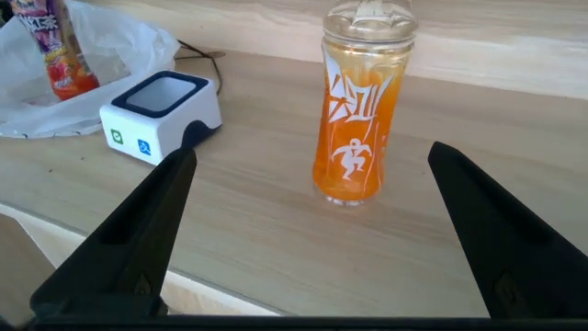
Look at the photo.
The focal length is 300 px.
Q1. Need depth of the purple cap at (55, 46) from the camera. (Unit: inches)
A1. 17.8

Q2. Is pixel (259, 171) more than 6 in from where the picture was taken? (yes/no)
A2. Yes

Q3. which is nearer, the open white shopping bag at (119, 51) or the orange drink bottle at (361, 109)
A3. orange drink bottle

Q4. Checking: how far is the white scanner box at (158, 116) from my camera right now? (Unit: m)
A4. 0.336

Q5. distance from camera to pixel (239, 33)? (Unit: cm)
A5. 66.9

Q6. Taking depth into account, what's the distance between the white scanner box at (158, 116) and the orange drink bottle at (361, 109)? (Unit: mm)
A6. 224

